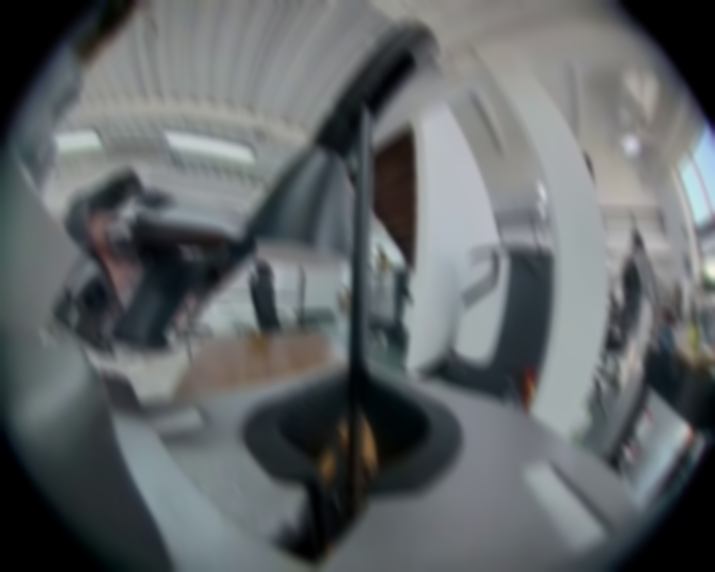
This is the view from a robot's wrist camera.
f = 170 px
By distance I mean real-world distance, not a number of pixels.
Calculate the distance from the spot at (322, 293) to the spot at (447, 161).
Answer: Around 3.34 m
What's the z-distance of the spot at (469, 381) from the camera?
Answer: Around 0.96 m
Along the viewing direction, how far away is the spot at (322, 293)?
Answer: Around 3.82 m
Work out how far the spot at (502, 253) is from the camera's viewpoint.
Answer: Around 0.91 m
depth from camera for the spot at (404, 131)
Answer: Around 1.46 m
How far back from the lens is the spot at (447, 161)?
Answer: Around 1.41 m
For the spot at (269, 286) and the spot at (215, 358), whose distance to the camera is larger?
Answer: The spot at (269, 286)
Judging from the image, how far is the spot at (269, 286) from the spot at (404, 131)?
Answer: Around 2.13 m
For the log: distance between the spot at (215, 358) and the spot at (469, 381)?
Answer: Around 1.44 m
